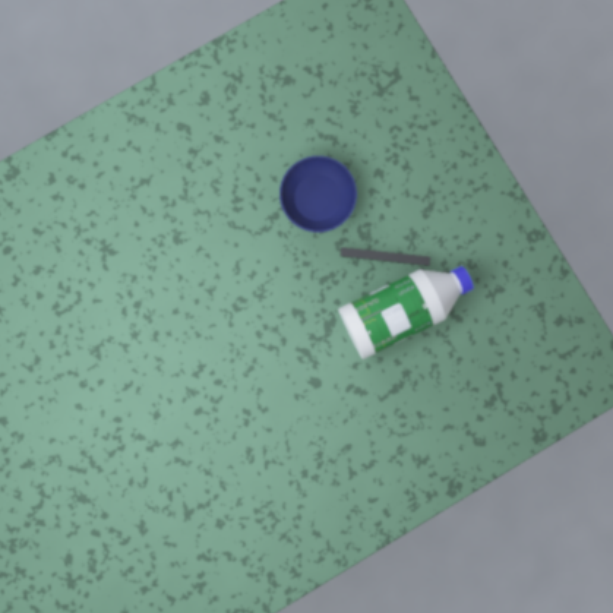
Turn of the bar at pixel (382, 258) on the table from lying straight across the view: 6°
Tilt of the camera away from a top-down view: 3°
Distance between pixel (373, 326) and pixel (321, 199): 6.9 inches
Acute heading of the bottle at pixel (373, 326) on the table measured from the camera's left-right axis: 26°
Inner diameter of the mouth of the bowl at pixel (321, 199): 3.4 inches
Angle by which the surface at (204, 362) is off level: 0°
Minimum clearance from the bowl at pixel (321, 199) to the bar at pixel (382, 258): 1.0 inches
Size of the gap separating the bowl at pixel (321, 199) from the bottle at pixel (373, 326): 3.4 inches
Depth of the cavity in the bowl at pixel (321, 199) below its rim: 1.0 inches
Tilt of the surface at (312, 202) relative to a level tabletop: 0°
